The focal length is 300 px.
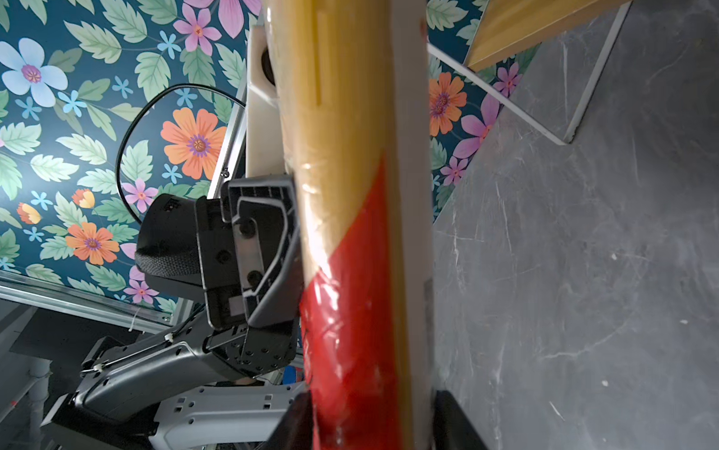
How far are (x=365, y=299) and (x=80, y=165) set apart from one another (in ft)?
2.283

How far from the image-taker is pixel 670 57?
0.283 metres

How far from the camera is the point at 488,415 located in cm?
33.6

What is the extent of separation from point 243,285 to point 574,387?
302 mm

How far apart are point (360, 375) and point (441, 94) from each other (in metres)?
0.580

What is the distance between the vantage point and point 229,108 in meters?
0.534

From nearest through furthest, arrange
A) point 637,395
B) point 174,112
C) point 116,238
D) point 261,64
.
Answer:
point 261,64 → point 637,395 → point 174,112 → point 116,238

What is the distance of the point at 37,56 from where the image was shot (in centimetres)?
48.0

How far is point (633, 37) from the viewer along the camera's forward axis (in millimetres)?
328

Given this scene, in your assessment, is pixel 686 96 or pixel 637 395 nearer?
pixel 637 395

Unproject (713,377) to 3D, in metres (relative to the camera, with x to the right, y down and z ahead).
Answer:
(0.236, 0.096, 0.190)

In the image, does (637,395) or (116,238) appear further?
(116,238)

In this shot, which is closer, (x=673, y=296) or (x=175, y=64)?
(x=673, y=296)

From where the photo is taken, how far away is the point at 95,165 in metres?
0.552

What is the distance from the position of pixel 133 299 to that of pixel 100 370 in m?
0.444

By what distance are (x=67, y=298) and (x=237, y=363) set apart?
1.978 ft

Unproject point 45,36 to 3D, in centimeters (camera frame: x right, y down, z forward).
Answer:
(-46.0, -25.8, 47.1)

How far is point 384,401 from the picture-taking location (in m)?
0.067

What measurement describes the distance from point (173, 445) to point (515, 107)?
53.0 centimetres

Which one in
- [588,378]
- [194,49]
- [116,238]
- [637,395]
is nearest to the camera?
[637,395]

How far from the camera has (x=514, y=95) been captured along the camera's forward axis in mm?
490

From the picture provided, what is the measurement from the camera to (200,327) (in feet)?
0.928

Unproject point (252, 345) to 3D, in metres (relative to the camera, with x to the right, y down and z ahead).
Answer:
(-0.087, 0.094, 0.252)
